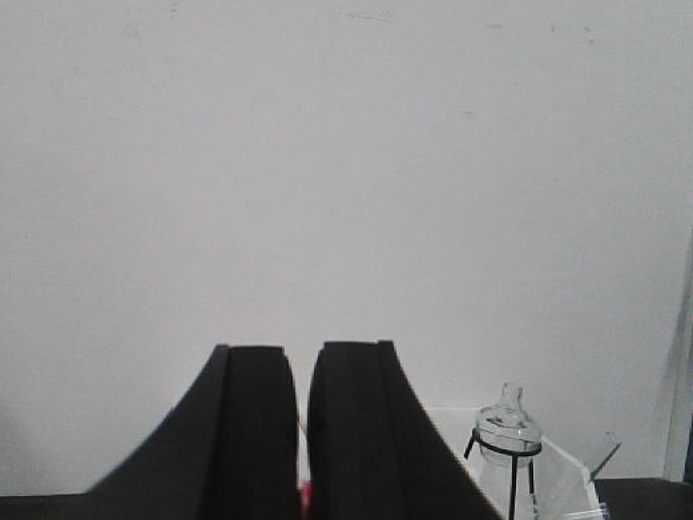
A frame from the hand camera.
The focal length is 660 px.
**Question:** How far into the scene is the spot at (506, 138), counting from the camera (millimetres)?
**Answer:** around 905 millimetres

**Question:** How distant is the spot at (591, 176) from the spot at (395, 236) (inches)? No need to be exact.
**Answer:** around 12 inches

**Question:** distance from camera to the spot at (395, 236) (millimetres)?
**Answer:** around 883 millimetres

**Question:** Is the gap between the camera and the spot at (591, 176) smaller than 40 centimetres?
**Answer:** no

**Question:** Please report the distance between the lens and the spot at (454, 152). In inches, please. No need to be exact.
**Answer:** around 35 inches

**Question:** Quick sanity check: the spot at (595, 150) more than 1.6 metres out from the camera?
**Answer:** no

